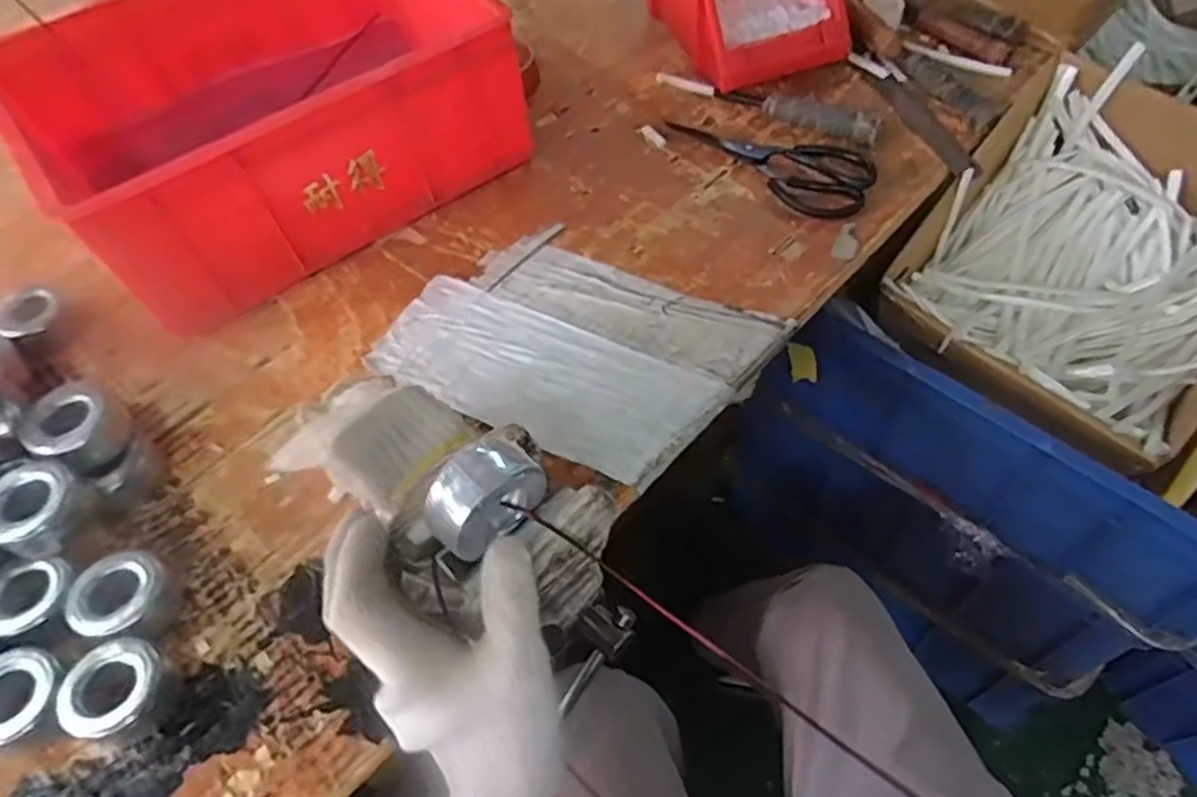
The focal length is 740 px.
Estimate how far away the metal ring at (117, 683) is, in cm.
48.2
